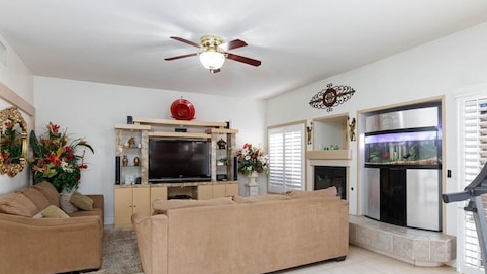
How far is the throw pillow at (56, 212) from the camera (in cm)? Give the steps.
Opposite edges: (41, 214), (67, 214)
Actual size ≈ 30.9 cm
Size in pixels = 67 − 41 = 26 px
Focal length ≈ 310 px
Distance from the camera = focal length × actual size / size in pixels = 310 × 30.9 / 26 = 368.4 cm
